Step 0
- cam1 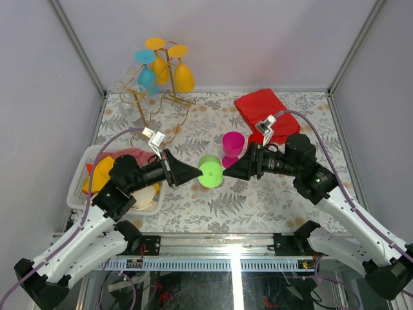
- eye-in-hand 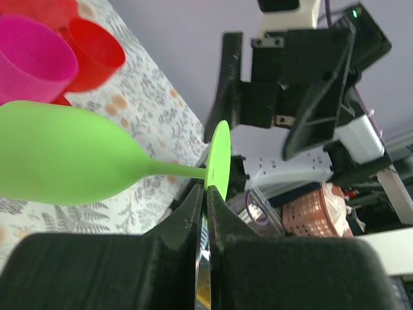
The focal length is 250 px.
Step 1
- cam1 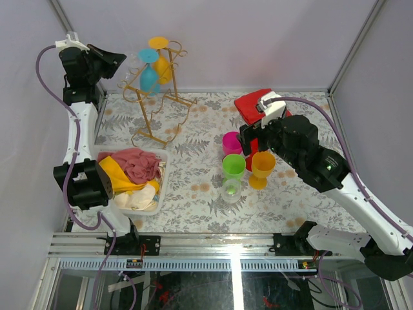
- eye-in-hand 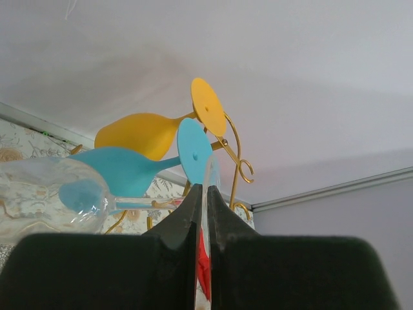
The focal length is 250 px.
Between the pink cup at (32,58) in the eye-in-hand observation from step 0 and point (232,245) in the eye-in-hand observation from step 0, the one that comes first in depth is point (232,245) in the eye-in-hand observation from step 0.
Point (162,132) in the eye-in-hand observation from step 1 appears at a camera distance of 0.321 m.
